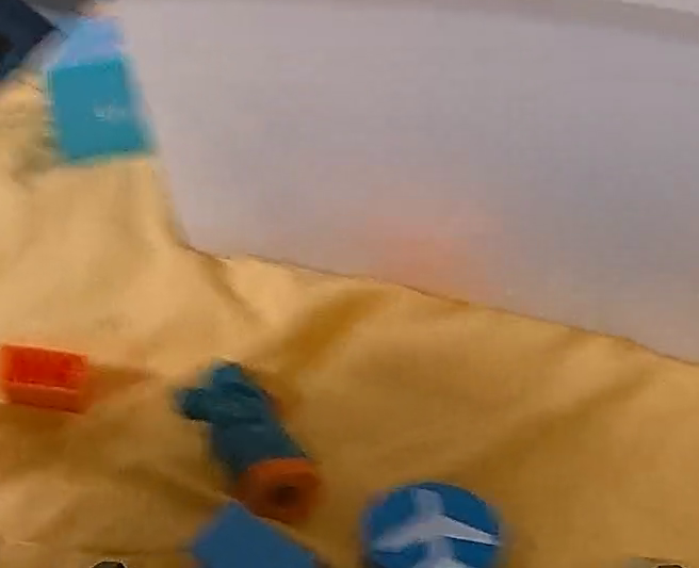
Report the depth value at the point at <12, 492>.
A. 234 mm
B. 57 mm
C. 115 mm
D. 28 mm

A. 234 mm

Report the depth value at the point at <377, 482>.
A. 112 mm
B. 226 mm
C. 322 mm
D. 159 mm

B. 226 mm

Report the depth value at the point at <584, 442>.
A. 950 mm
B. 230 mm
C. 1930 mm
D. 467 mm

B. 230 mm

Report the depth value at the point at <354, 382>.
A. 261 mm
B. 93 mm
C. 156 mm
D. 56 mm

A. 261 mm

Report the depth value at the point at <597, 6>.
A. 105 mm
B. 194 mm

B. 194 mm

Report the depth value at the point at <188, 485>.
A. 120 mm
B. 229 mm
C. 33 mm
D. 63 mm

B. 229 mm

